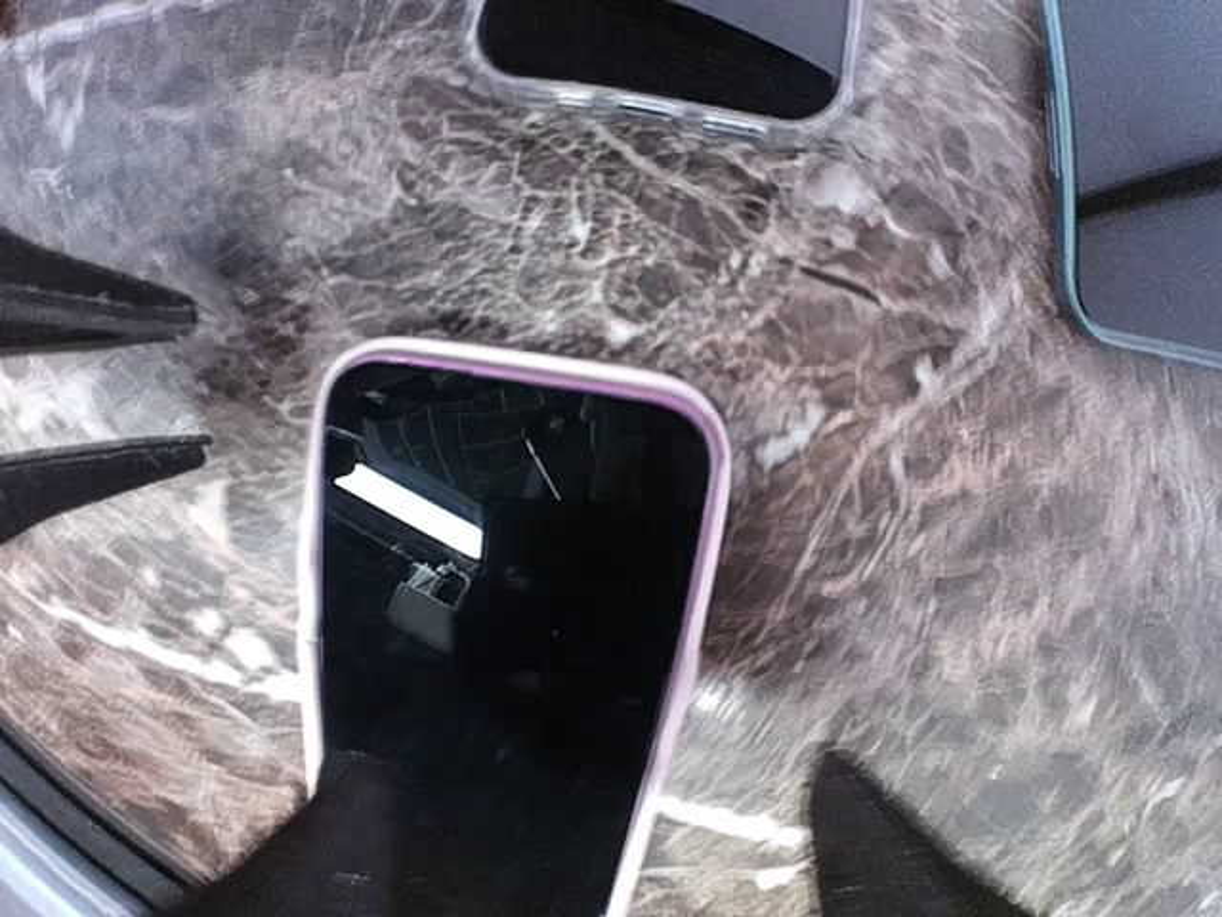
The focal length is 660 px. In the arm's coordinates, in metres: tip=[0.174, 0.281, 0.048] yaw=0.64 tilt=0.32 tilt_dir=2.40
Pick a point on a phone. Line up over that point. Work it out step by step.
Phone: at (516, 511)
Spot straight below the gripper: (604, 717)
Error right in the picture: about -0.015 m
Error up in the picture: about 0.041 m
Picture right, in the arm's axes = (cos(yaw), sin(yaw)) = (cos(0.64), sin(0.64)) = (0.802, 0.597)
Picture up, in the arm's axes = (-sin(yaw), cos(yaw)) = (-0.597, 0.802)
Move = error right * picture right + error up * picture up = -0.015 * (0.802, 0.597) + 0.041 * (-0.597, 0.802) = (-0.037, 0.024) m
New position = tip + move = (0.174, 0.281) + (-0.037, 0.024) = (0.137, 0.305) m
Distance to move = sqrt((-0.037)^2 + 0.024^2) = 0.044 m
Lined up to begin with (within 0.02 m)? 0.044 >= 0.02, so no
